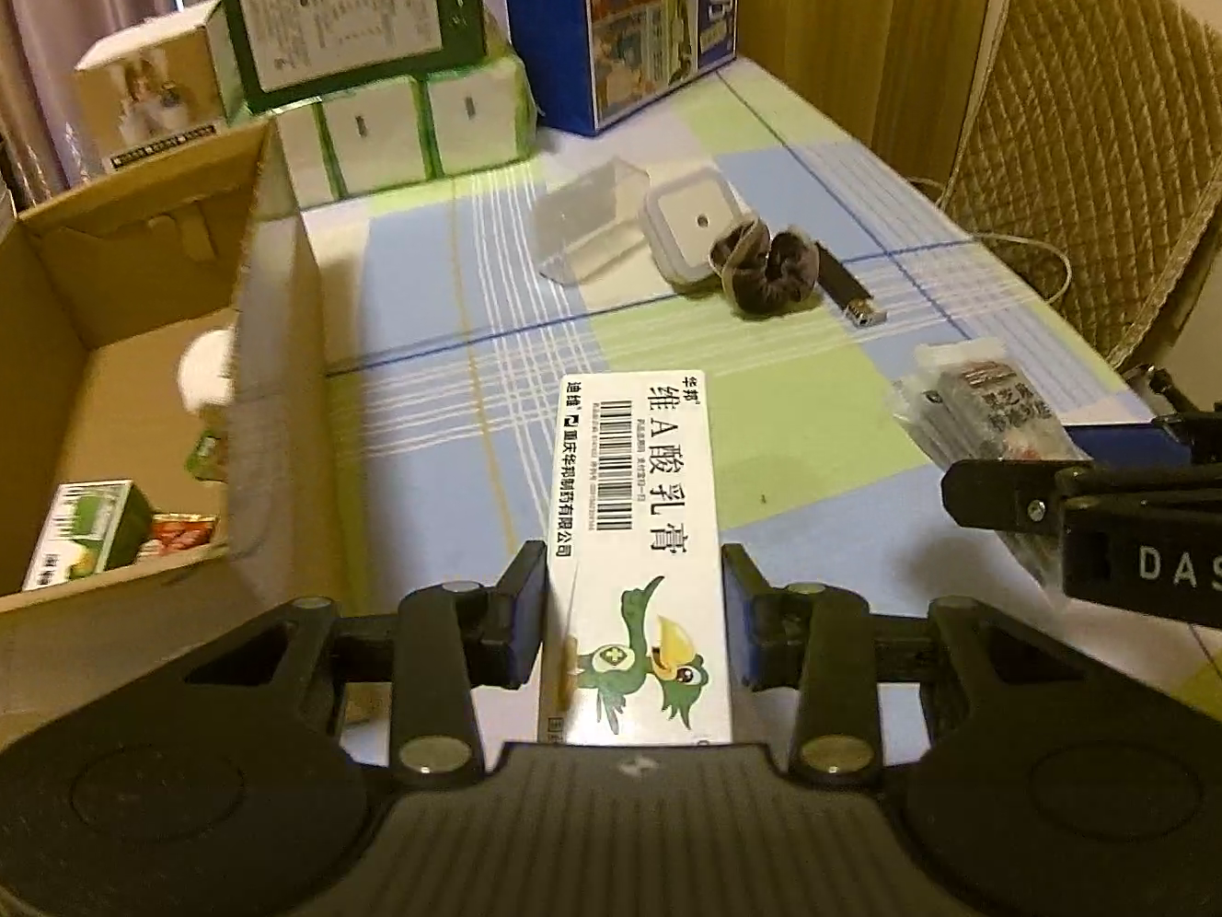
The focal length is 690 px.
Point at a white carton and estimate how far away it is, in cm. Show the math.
Pixel: (637, 622)
Edges: (548, 561), (719, 556)
Span in the image = √((719 − 548)² + (561 − 556)²) = 171 px
Real span ≈ 3.6 cm
Distance from the camera = focal length × real span ÷ span in the image = 690 × 3.6 ÷ 171 = 14.5 cm
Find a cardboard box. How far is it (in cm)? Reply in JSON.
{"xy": [49, 377], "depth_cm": 34.2}
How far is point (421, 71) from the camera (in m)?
0.491
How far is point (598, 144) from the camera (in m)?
0.596
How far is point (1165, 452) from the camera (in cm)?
15.3
